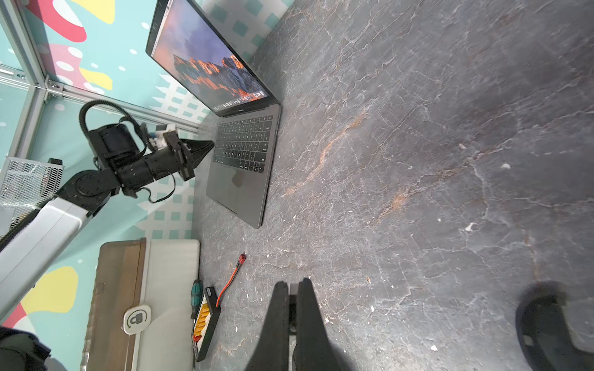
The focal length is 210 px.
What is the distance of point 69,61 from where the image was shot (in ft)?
1.794

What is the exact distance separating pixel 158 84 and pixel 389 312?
781 mm

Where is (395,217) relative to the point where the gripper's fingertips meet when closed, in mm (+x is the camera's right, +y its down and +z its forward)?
(100, -16, 108)

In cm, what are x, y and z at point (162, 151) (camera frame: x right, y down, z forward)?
(-29.2, -5.9, 46.7)

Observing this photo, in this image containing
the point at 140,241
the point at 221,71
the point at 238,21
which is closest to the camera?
the point at 221,71

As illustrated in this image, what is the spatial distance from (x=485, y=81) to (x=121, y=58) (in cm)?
75.4

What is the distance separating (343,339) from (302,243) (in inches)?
4.39

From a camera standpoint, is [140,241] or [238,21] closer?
[238,21]

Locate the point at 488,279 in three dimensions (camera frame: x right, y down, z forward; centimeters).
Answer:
(14.1, 6.7, 14.9)

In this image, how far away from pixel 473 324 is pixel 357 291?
9.5cm

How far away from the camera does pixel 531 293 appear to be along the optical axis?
133 millimetres

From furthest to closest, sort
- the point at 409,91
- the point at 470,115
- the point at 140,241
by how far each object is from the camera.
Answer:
the point at 140,241
the point at 409,91
the point at 470,115

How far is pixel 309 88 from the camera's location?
0.327 metres

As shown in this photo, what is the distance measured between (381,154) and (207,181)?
1.807 ft

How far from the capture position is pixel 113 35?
19.35 inches

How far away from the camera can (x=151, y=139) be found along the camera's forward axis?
1.557ft

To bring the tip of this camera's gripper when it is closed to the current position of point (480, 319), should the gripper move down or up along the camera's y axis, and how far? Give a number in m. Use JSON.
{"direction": "down", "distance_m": 0.043}

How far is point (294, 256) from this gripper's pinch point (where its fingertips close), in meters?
0.214

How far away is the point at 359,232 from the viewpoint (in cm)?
22.9

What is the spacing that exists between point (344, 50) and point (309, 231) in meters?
0.234

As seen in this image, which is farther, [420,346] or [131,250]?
[131,250]

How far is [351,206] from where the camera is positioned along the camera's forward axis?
0.794 ft

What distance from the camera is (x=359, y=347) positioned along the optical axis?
0.698 feet

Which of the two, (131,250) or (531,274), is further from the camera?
(131,250)

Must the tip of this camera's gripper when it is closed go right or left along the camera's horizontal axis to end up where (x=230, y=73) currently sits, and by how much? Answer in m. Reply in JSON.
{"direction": "left", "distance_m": 0.109}

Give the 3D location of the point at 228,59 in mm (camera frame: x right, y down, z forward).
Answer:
(-105, -183, 339)

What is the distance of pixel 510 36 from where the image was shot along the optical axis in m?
0.157
